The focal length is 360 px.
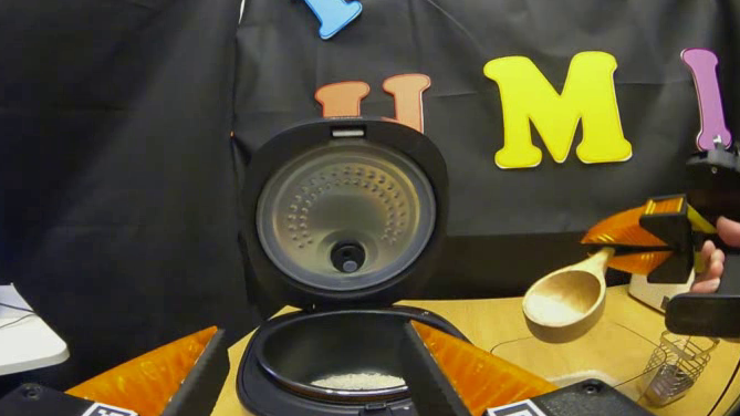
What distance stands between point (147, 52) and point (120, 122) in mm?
239

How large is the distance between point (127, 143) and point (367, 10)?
0.77 metres

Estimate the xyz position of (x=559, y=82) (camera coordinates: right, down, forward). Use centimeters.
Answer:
(44.1, -30.7, 67.6)

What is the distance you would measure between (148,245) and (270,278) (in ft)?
2.02

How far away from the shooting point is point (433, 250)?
0.39 metres

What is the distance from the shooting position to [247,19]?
95.3 centimetres

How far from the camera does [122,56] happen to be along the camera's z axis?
0.68 metres

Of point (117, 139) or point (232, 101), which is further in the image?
point (232, 101)

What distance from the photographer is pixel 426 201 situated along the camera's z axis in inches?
14.47

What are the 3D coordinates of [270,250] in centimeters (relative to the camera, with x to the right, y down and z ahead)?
(-10.5, 5.3, 36.5)

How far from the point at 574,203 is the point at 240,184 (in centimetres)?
89.0

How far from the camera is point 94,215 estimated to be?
0.69 m

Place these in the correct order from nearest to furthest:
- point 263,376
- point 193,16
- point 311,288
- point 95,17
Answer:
point 263,376
point 311,288
point 95,17
point 193,16

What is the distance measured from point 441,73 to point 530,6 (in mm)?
316

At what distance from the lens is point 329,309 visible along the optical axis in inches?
15.45

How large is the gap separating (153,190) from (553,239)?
38.98 inches

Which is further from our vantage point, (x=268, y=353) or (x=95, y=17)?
(x=95, y=17)

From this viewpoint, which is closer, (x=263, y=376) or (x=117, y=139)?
(x=263, y=376)

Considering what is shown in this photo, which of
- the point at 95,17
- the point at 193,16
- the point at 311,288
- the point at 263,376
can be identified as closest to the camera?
the point at 263,376

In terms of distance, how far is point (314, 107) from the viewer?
90.7cm

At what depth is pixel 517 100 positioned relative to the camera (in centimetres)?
72.1

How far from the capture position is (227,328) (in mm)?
921

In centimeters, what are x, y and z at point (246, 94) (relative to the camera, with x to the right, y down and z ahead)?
(-36.1, -38.2, 95.0)
